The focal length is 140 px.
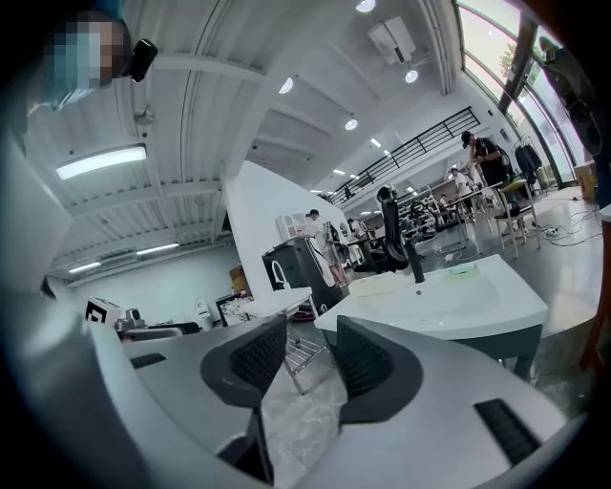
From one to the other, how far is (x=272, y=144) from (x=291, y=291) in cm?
645.2

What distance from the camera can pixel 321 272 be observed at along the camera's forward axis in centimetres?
195.3

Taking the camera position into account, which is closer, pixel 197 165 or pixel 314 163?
pixel 197 165

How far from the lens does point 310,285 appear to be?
5.787 feet

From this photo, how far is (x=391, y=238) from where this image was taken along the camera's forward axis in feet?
4.273

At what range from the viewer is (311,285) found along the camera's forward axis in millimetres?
1777

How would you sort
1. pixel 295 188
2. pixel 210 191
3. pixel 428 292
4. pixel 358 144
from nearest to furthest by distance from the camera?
pixel 428 292 → pixel 210 191 → pixel 295 188 → pixel 358 144

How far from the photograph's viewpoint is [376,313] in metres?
0.462

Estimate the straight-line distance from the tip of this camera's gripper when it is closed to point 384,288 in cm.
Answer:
62.3

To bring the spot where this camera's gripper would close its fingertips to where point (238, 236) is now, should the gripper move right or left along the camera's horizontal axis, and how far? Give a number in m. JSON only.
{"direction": "left", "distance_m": 0.981}

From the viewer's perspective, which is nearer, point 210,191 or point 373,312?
point 373,312

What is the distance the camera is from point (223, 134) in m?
1.451

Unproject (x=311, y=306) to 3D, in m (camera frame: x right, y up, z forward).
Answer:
(0.027, -0.540, 1.230)

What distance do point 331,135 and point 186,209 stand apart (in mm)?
6756

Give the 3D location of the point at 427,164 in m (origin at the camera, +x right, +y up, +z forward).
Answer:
(4.317, 2.956, 3.947)

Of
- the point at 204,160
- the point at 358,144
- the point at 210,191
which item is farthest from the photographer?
the point at 358,144

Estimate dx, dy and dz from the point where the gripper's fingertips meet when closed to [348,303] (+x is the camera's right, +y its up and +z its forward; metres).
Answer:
(0.202, -0.226, 0.551)

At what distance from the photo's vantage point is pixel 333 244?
8.527 ft

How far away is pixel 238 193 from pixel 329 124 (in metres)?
5.823

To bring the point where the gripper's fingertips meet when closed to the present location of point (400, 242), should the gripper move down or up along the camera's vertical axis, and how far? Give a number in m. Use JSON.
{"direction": "up", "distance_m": 0.091}

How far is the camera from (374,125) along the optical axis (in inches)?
187.85

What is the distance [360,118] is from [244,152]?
6.090 metres

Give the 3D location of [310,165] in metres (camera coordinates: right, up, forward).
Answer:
(0.113, 4.400, 7.303)

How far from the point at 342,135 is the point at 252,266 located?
7013 mm

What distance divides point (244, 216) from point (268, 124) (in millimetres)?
4795

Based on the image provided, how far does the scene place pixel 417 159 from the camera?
4.063 meters

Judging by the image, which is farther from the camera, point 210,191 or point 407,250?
point 210,191
